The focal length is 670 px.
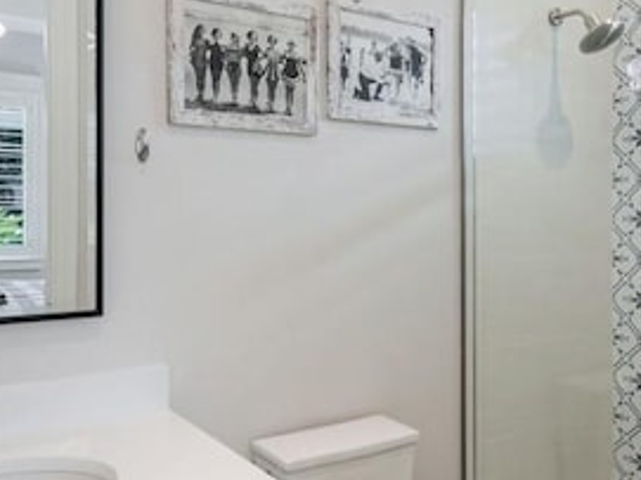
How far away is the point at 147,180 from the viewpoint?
1.47 meters

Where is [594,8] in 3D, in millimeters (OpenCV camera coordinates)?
(842, -710, 2023)

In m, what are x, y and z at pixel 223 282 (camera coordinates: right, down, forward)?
(-0.22, 0.10, 1.58)

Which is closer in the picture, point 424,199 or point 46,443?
point 46,443

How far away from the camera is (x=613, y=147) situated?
2073mm

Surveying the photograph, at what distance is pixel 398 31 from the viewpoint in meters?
1.83

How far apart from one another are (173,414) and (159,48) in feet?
2.61

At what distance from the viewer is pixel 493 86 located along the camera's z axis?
1.97 metres

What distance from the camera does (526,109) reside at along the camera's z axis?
1.98 meters

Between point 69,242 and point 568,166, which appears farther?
point 568,166

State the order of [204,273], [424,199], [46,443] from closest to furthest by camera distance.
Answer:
[46,443], [204,273], [424,199]

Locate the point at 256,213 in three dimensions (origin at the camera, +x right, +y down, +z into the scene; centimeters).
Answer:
(-15, -6, 161)

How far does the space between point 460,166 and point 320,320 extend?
64 centimetres

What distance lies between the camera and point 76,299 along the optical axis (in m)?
1.39

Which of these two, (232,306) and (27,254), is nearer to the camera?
(27,254)

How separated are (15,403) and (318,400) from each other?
0.71m

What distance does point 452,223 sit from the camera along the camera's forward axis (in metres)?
1.97

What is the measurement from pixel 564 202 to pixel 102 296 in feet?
4.45

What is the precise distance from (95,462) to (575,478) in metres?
1.49

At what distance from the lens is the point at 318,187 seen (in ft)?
5.60

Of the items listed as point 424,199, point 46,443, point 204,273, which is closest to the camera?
point 46,443

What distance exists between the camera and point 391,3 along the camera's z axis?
1825mm

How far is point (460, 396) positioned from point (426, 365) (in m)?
0.17
